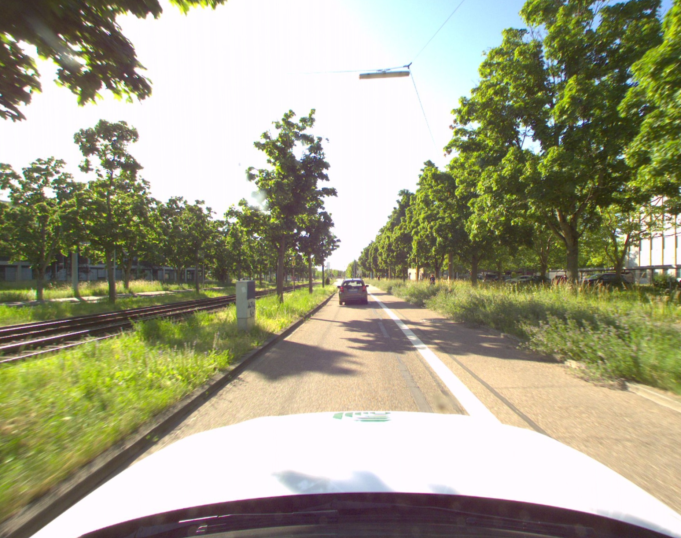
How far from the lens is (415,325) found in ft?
36.6

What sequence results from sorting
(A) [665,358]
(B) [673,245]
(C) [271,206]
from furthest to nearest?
1. (B) [673,245]
2. (C) [271,206]
3. (A) [665,358]

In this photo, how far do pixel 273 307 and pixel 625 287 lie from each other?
1092 inches

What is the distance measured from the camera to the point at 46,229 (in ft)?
117

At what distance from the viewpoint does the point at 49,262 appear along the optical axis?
33.7 metres

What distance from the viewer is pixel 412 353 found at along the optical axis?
7137 millimetres

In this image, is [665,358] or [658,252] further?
[658,252]

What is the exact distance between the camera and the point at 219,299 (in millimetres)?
31134

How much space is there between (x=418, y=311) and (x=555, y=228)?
7.84 meters

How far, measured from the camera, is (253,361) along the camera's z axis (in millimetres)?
6751

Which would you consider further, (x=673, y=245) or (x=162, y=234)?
(x=673, y=245)

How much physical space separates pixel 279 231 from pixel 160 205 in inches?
1925

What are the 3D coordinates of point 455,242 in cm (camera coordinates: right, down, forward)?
(823, -186, 2503)

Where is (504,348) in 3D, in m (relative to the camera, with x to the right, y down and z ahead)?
(3.43, 1.64, 7.19)

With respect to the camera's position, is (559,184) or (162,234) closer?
(559,184)

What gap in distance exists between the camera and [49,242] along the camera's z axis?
3413 centimetres

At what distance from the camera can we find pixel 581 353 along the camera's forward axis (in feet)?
17.4

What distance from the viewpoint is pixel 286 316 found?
12197 millimetres

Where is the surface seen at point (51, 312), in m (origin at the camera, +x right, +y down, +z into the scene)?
(-12.86, 1.91, 16.50)

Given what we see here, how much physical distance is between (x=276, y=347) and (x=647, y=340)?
6736 mm

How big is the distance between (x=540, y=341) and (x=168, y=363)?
21.0 ft

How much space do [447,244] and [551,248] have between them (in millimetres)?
17400

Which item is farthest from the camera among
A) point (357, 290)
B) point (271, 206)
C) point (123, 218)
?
point (123, 218)
